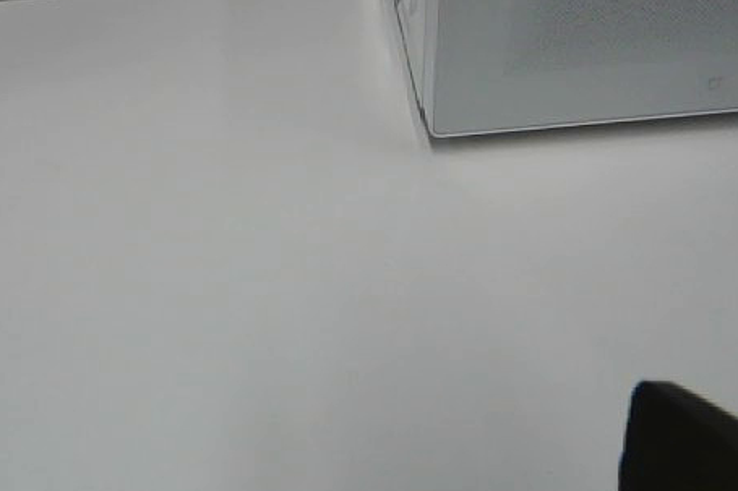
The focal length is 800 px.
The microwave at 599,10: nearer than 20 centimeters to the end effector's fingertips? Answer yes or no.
No.

